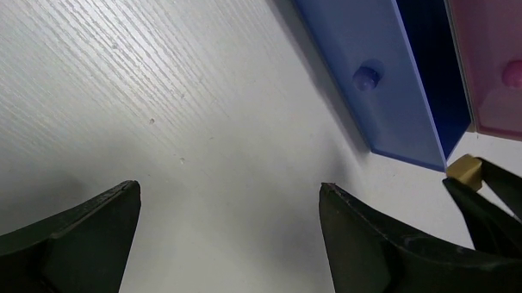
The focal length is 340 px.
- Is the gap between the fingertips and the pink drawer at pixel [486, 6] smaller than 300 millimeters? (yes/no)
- yes
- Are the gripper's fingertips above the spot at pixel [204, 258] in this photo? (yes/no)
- yes
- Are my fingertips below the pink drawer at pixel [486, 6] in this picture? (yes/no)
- yes
